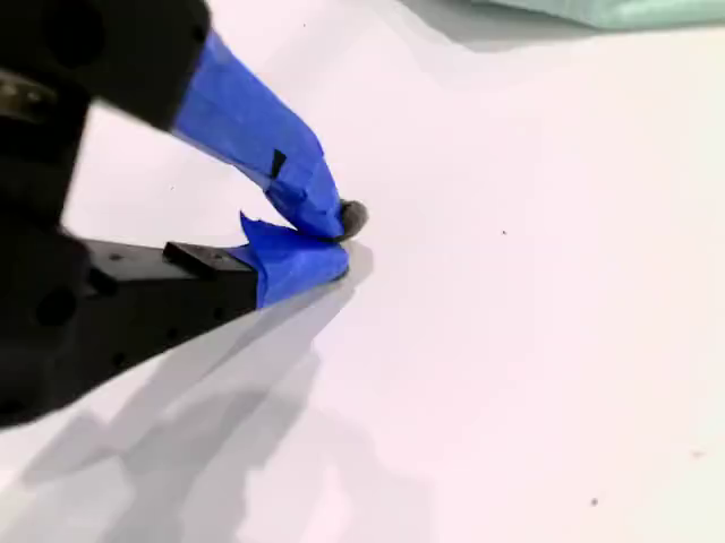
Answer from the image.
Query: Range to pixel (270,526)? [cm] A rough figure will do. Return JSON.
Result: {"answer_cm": 10}
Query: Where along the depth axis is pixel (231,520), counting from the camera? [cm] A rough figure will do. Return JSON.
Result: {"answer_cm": 11}
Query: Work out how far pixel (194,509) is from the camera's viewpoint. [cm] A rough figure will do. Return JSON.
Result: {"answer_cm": 11}
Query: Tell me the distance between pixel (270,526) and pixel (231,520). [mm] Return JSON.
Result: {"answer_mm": 9}
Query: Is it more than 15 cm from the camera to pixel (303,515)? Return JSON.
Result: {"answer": false}
